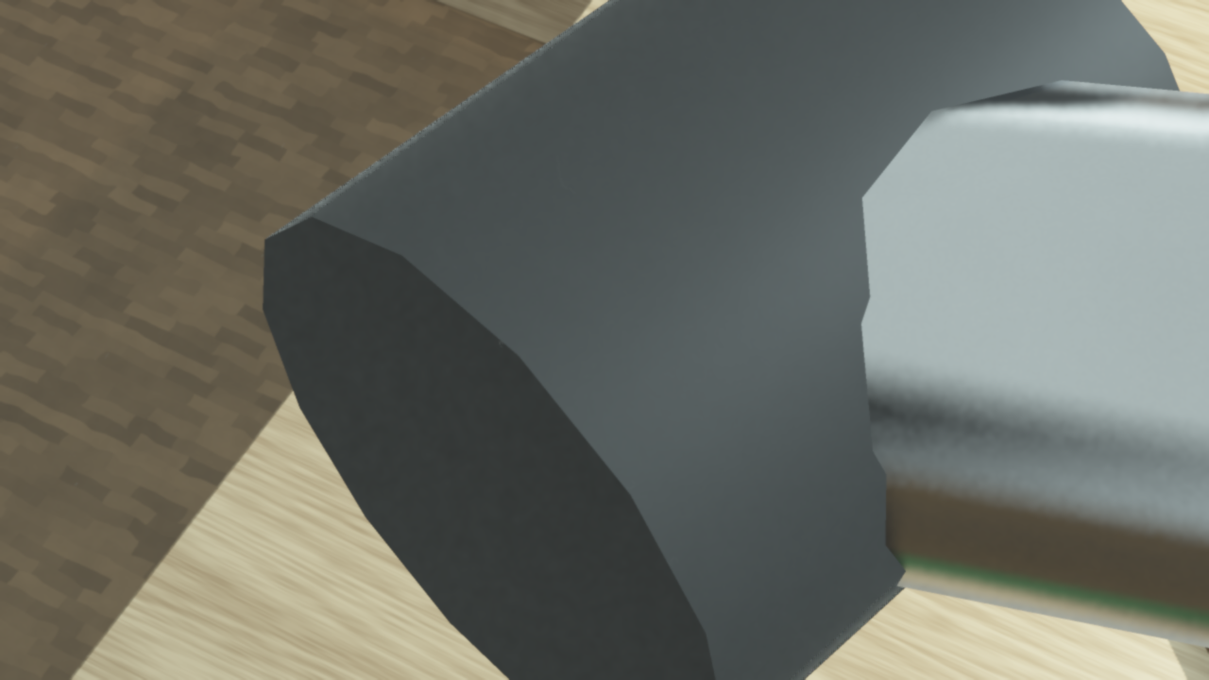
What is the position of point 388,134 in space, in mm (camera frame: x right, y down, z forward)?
(-208, -198, 2138)

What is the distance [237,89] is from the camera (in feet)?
7.139

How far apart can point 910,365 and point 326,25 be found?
1971 millimetres

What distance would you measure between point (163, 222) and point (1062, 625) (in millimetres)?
1271

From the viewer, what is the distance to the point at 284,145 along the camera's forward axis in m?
2.131

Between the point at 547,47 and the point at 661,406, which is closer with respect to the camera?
the point at 661,406

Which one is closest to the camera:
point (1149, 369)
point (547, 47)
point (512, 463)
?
point (1149, 369)

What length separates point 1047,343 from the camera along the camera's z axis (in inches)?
11.78

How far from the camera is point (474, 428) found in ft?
1.052

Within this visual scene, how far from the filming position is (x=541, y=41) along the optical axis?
2203mm

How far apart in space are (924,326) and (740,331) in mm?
26

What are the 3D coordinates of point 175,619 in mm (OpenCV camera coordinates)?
(-193, 126, 999)

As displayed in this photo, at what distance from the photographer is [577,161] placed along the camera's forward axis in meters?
0.313

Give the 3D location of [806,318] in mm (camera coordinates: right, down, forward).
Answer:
(28, -3, 307)

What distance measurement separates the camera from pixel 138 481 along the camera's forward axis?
1904 mm

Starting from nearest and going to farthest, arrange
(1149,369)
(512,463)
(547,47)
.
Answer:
(1149,369), (512,463), (547,47)

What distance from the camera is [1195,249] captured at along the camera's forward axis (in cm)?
29.4

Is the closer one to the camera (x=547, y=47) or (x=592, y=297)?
(x=592, y=297)

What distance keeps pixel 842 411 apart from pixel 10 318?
179.5cm

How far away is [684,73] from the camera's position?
32.2 cm

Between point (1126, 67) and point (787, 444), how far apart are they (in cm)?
8.3
